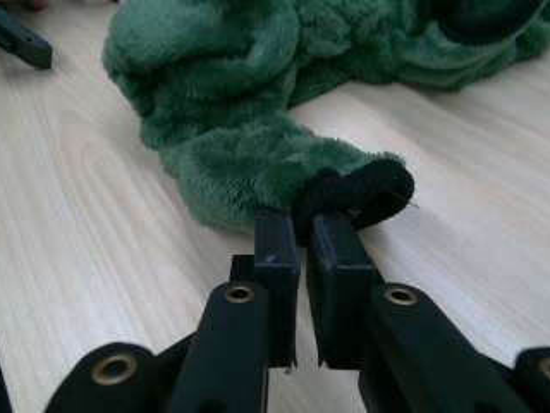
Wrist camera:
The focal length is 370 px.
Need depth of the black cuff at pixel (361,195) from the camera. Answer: approx. 102 mm
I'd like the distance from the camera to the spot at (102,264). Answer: approx. 155 mm
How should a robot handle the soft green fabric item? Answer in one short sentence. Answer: Grip a fold or edge of the fabric gently and lift slowly so it doesn't snag or slip.
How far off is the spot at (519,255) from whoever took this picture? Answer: approx. 137 mm
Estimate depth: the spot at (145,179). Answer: approx. 178 mm
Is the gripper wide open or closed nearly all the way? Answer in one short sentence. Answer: The gripper is nearly closed, with only a narrow gap between its jaws.
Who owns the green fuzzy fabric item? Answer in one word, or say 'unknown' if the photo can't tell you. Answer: Unknown
